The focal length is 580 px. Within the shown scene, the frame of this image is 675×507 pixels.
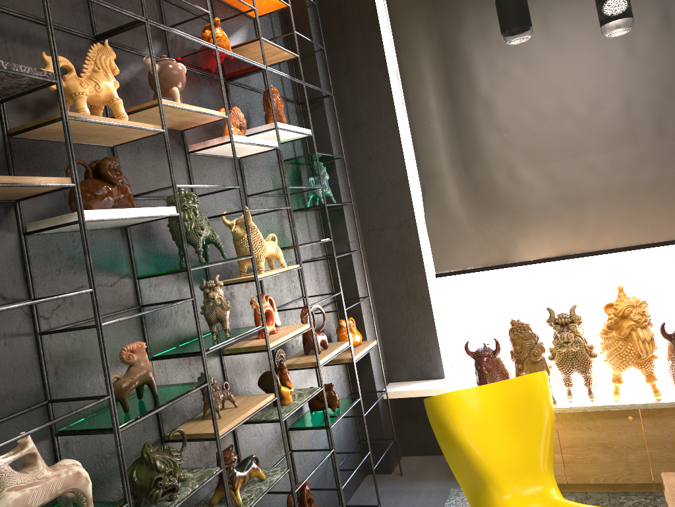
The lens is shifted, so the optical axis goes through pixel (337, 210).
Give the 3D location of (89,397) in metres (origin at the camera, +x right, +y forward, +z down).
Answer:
(-0.79, 1.85, 0.59)

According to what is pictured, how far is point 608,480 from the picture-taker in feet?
11.0

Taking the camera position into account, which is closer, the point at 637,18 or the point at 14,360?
the point at 14,360

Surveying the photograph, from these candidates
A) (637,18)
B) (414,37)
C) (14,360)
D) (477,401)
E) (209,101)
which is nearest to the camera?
(14,360)

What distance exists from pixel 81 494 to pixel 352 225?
2849 millimetres

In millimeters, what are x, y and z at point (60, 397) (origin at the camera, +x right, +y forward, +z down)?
(-938, 1973, 628)

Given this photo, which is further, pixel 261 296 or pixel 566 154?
pixel 566 154

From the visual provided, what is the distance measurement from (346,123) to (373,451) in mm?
2436

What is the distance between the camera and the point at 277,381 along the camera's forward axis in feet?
9.49

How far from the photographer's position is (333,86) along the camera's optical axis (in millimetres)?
4497

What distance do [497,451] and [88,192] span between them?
2.20 metres

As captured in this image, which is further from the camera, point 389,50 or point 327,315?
point 389,50

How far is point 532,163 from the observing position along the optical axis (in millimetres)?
4002

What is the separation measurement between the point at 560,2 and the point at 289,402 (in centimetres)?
309

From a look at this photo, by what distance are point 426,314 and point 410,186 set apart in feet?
3.14

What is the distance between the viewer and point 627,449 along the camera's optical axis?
3.30m

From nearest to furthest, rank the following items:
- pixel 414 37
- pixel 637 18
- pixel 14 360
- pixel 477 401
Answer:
pixel 14 360, pixel 477 401, pixel 637 18, pixel 414 37

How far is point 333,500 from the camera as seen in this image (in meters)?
3.66

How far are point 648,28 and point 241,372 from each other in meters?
3.26

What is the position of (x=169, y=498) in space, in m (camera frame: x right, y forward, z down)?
(-0.60, 2.06, 1.01)

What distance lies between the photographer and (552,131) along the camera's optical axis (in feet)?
13.0

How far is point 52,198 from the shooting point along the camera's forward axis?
2.09m

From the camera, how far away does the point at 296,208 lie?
12.9 feet
